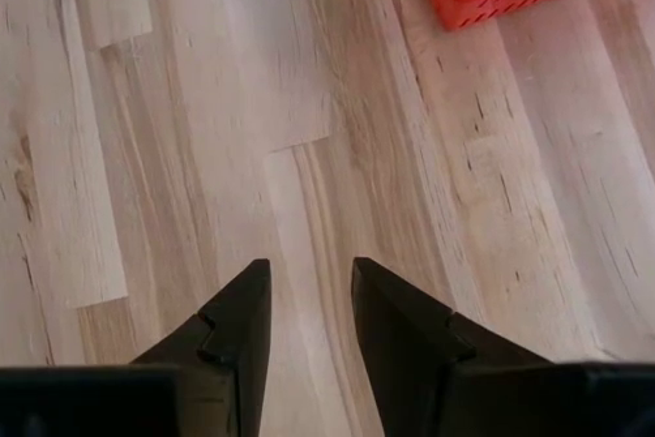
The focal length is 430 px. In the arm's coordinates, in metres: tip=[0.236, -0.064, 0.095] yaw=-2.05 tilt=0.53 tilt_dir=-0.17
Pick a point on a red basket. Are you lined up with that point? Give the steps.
Red basket: pixel (466, 5)
Going straight down, the gripper lands at: (335, 271)
Gap right in the picture ≈ 0.062 m
Gap up in the picture ≈ 0.118 m
Picture right, in the arm's axes = (cos(yaw), sin(yaw)) = (cos(-2.05), sin(-2.05)) = (-0.461, -0.887)
Picture up, in the arm's axes = (-sin(yaw), cos(yaw)) = (0.887, -0.461)
Move = gap right × picture right + gap up × picture up = 0.062 × (-0.461, -0.887) + 0.118 × (0.887, -0.461) = (0.076, -0.109) m
Goal = tip + move = (0.236, -0.064) + (0.076, -0.109) = (0.312, -0.173) m
Distance to move = √(0.076² + (-0.109)²) = 0.133 m
Lined up (within 0.02 m)? 0.133 ≥ 0.02, so no
